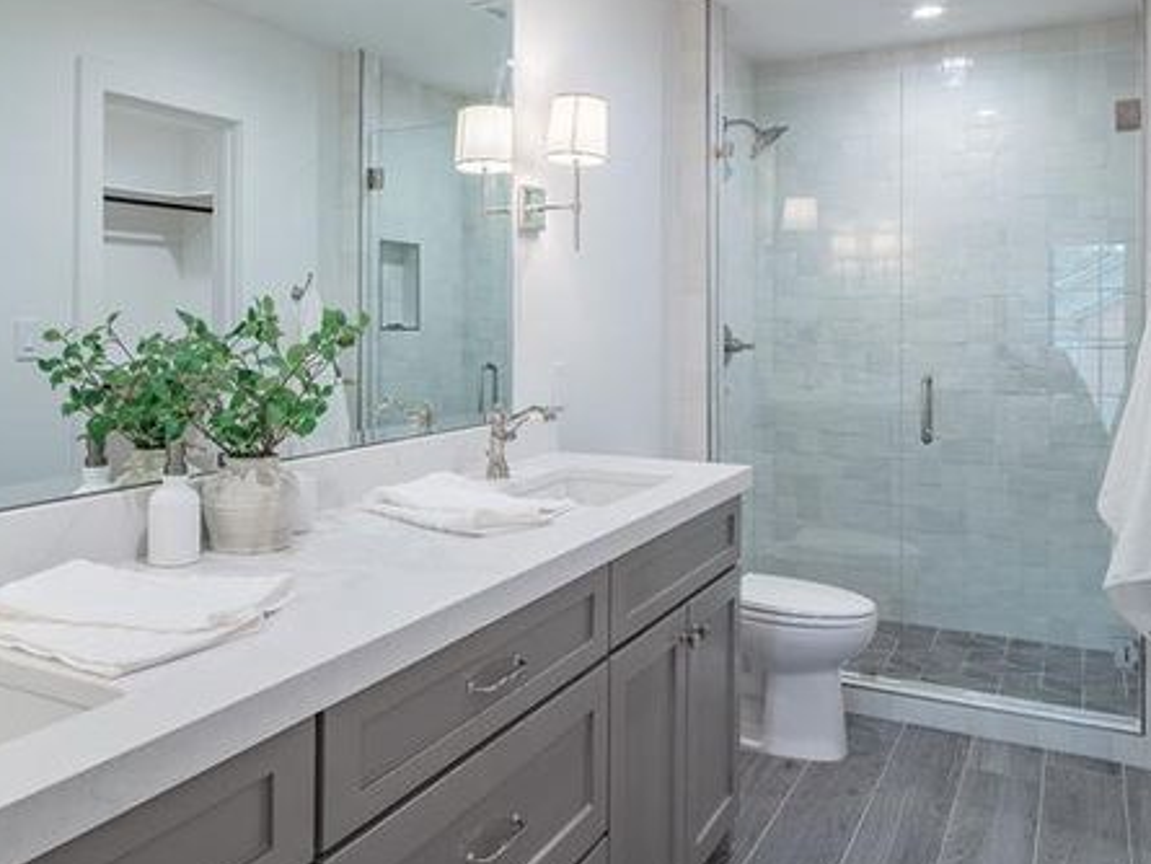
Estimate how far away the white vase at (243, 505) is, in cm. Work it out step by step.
Edges: (248, 458), (248, 554)
True size ≈ 14.8 cm
Size in the image = 554 - 458 = 96 px
Focal length ≈ 990 px
Depth = focal length × true size / size in the image = 990 × 14.8 / 96 = 152.6 cm
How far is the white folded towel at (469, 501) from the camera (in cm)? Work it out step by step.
Edges: (366, 502), (571, 509)
True size ≈ 36.6 cm
Size in the image = √((571 - 366)² + (509 - 502)²) = 205 px
Depth = focal length × true size / size in the image = 990 × 36.6 / 205 = 176.8 cm
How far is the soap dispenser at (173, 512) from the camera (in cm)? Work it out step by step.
Edges: (173, 444), (173, 568)
True size ≈ 18.0 cm
Size in the image = 568 - 444 = 124 px
Depth = focal length × true size / size in the image = 990 × 18.0 / 124 = 143.7 cm
